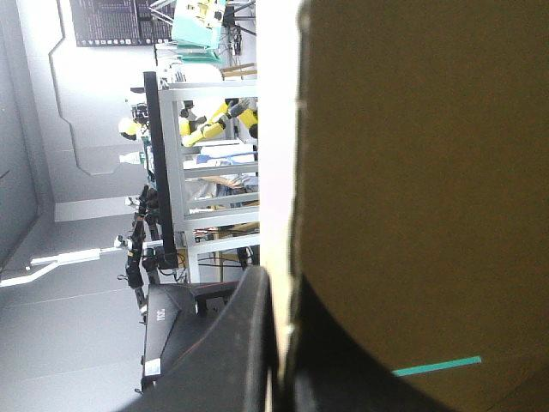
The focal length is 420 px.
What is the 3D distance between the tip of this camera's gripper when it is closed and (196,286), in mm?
1658

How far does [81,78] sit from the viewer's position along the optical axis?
4.844 meters

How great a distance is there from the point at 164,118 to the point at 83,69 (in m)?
3.718

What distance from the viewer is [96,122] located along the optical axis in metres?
5.058

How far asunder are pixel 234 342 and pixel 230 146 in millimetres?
3537

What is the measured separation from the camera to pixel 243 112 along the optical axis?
308.2cm

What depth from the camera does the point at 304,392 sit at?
0.062 meters

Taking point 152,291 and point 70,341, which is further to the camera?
point 70,341

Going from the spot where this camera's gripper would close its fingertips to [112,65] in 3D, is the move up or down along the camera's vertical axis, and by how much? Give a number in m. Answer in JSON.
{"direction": "up", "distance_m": 1.393}

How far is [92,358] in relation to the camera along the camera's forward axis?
3.421m

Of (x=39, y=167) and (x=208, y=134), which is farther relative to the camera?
(x=39, y=167)

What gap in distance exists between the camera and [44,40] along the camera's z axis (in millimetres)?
4630

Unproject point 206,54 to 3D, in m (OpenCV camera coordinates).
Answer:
(-0.459, -0.926, 3.018)

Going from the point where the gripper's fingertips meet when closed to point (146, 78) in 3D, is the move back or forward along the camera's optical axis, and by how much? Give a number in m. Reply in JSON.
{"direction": "forward", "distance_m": 1.452}

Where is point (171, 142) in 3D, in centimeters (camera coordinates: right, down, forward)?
(-39.7, -16.8, 170.1)

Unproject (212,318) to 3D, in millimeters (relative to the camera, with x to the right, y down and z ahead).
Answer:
(-211, 480, 1533)

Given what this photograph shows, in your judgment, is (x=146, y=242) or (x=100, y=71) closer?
(x=146, y=242)

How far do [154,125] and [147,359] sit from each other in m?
0.837

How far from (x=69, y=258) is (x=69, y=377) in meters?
1.458

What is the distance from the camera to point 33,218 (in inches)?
202.08

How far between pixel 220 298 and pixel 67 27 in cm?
418.6

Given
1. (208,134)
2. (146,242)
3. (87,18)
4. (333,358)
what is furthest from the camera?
(87,18)

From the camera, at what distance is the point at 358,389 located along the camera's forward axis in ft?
0.207

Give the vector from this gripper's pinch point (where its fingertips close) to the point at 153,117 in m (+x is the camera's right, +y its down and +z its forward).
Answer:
(-0.454, -0.292, 1.513)

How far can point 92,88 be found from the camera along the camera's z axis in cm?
491.1

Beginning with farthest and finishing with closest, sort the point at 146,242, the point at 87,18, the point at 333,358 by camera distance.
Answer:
the point at 87,18 > the point at 146,242 > the point at 333,358

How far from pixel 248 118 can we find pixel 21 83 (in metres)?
3.083
